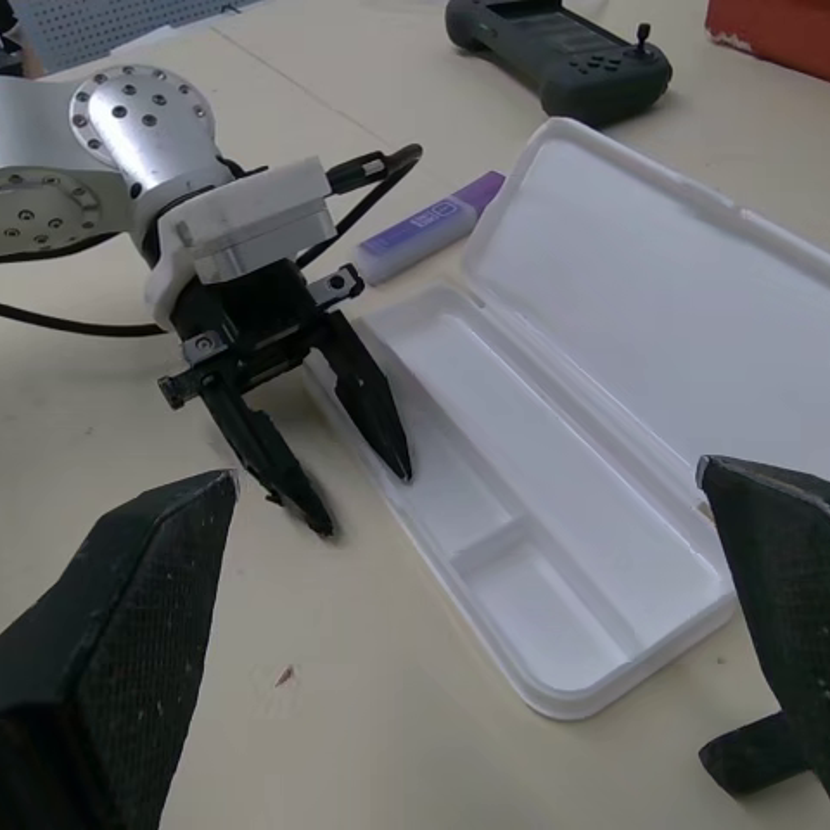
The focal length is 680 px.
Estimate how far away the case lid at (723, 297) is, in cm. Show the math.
True size ~ 8.4 cm
Opposite edges: (650, 432), (765, 221)
Size in pixels = sqrt((765 - 650)**2 + (432 - 221)**2) = 240 px
Depth = focal length * true size / size in pixels = 680 * 8.4 / 240 = 23.8 cm
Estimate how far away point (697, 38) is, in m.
0.541
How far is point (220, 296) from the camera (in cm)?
26.7
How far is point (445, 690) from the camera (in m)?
0.218
